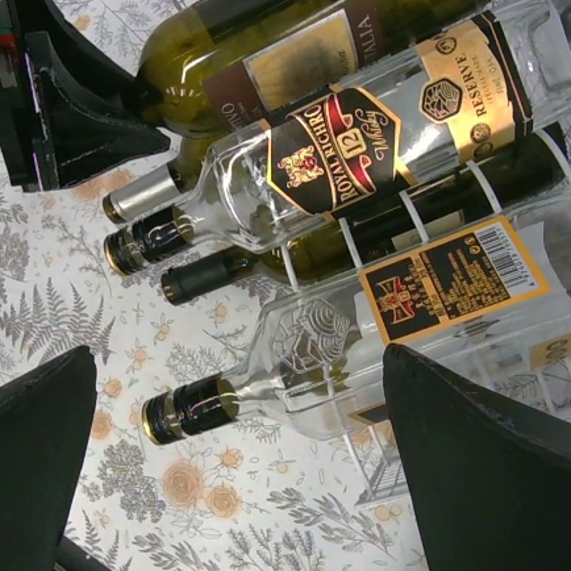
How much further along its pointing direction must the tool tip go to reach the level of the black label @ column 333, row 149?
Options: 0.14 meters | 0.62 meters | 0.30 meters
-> 0.14 meters
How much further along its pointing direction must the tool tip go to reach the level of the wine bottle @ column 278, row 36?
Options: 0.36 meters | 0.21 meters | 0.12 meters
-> 0.21 meters
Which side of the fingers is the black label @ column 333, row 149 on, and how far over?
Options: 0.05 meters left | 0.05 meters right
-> 0.05 meters right
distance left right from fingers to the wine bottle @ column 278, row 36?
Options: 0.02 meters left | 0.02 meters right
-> 0.02 meters right
